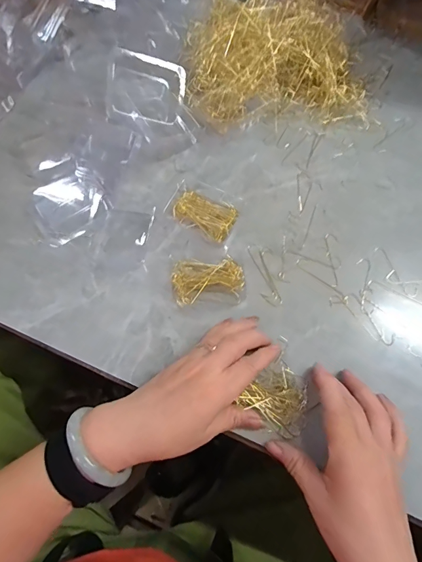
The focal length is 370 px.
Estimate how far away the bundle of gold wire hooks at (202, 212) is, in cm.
41.2
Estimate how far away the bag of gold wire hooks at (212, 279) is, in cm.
38.3
